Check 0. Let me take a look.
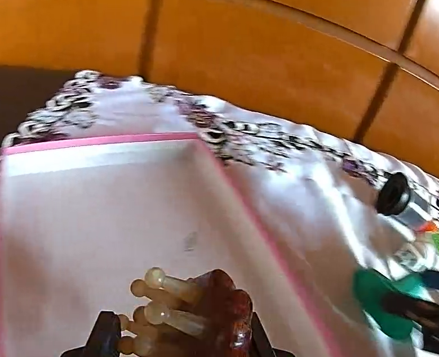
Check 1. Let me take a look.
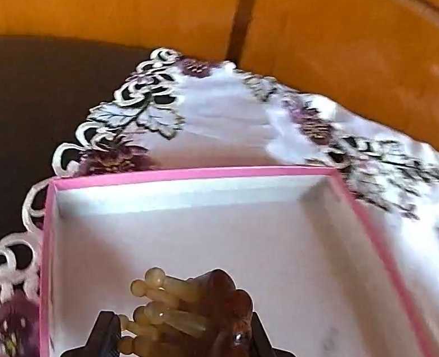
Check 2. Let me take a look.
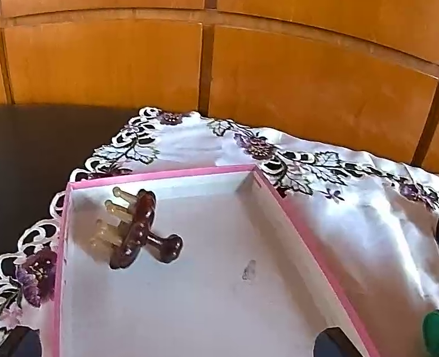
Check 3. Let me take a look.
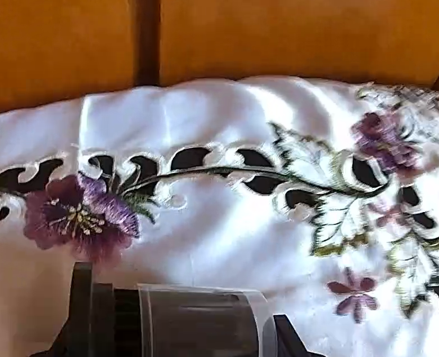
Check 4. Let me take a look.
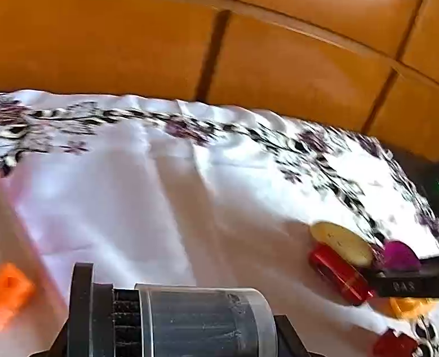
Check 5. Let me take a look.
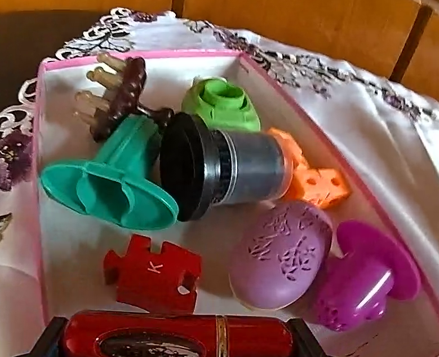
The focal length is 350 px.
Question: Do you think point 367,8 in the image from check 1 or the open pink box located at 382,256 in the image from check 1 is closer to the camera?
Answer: The open pink box located at 382,256 in the image from check 1 is closer.

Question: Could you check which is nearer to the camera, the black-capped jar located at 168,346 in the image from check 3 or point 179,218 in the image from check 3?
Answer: The black-capped jar located at 168,346 in the image from check 3, I think.

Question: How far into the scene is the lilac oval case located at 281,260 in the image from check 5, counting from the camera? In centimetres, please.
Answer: Depth: 15.6 cm.

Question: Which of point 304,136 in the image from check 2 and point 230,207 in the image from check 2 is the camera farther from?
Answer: point 304,136 in the image from check 2

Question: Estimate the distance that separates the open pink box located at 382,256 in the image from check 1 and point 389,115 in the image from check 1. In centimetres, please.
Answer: 30.9 cm or so.

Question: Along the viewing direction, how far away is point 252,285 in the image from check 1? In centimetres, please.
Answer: Maybe 19.2 cm.

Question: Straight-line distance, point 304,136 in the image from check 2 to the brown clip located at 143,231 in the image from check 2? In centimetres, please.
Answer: Looks like 40.0 cm.

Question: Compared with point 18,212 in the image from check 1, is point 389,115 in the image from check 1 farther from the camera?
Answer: Yes

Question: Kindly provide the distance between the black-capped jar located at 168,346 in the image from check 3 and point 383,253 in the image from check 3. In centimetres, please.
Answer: That's roughly 13.8 cm.

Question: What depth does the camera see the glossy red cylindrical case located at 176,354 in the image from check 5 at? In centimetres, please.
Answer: Its depth is about 9.1 cm.

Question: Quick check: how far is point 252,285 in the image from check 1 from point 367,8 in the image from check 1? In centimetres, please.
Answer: Around 34.8 cm, point to point.

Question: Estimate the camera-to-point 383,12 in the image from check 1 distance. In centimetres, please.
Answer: About 34.8 cm.

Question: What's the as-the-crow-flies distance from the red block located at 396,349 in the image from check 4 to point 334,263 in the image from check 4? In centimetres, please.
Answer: roughly 10.2 cm

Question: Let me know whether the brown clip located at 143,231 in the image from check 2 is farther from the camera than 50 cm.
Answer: No

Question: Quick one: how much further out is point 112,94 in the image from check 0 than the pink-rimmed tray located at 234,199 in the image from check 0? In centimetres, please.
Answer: Close to 14.9 cm.

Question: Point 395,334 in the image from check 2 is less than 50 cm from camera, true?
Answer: Yes

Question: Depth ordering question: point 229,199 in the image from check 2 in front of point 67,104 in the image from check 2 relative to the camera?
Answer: Yes

